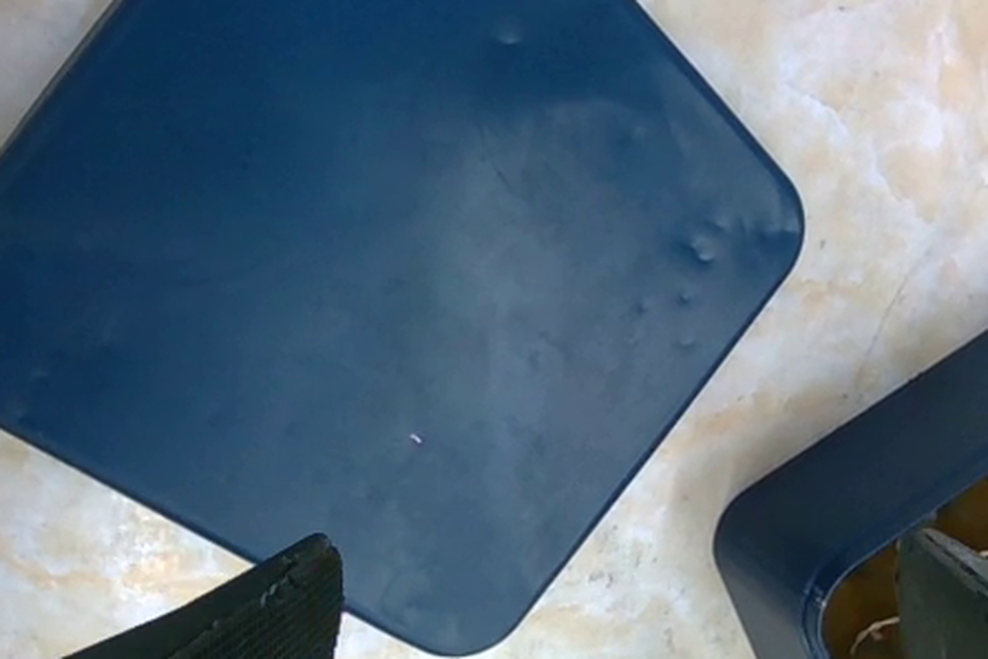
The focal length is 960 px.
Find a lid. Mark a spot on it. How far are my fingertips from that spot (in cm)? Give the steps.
Where the fingertips would meet: at (619, 556), depth ~ 14.9 cm
Lid: at (352, 233), depth ~ 24.8 cm
Ahead = object depth - fingertip depth = 24.8 - 14.9 = 9.9 cm
Right of the fingertips ~ -6.9 cm
Down from the fingertips ~ -7.1 cm
Straight-line distance = sqrt(ahead**2 + right**2 + down**2) = sqrt(9.9**2 + (-6.9)**2 + (-7.1)**2) = 14.0 cm
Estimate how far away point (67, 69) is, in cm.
21.2
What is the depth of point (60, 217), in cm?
21.8
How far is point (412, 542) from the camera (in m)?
0.281
